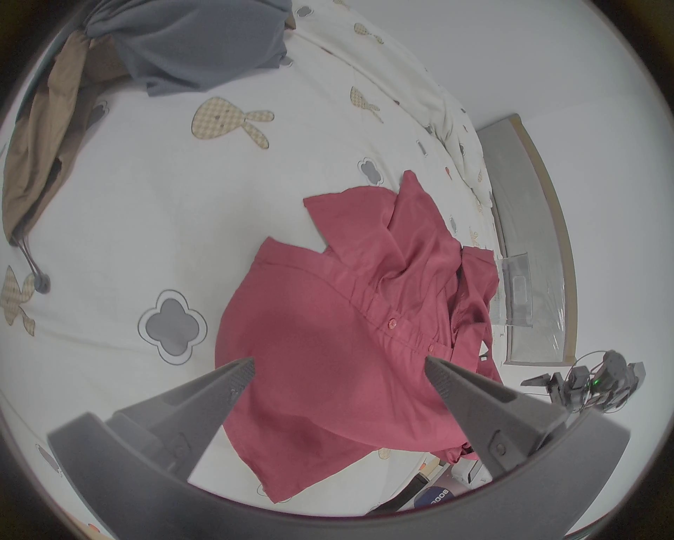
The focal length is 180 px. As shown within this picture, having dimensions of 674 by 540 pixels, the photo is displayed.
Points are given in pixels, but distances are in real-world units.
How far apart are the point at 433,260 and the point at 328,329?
0.20 m

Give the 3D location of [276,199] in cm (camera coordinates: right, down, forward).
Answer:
(-5.3, -6.2, 14.9)

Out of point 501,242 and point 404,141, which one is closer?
point 404,141

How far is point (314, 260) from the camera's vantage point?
14.4 centimetres

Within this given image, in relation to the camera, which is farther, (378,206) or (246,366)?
(378,206)

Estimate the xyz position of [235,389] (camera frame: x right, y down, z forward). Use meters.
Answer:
(-0.048, 0.056, 0.069)

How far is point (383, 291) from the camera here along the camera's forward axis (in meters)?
0.19

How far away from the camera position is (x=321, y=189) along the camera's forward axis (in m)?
0.18

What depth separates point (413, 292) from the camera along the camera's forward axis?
0.22 metres

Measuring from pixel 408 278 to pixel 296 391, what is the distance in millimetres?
163

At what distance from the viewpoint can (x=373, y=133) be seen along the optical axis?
0.821 ft

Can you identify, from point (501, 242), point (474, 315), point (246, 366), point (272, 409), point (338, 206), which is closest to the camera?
point (246, 366)

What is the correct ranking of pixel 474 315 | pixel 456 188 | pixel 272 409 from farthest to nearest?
1. pixel 456 188
2. pixel 474 315
3. pixel 272 409

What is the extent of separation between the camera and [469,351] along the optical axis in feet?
0.83

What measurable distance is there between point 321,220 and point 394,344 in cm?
15.6

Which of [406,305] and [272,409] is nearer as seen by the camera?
[272,409]

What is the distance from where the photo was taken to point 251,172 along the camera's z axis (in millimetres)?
138

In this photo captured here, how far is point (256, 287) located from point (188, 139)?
143mm

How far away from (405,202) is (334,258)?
0.455ft

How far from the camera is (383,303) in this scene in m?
0.19

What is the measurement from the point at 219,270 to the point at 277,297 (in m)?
0.05

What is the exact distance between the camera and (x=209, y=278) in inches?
4.43

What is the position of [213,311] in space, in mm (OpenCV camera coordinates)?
(-87, 29, 111)
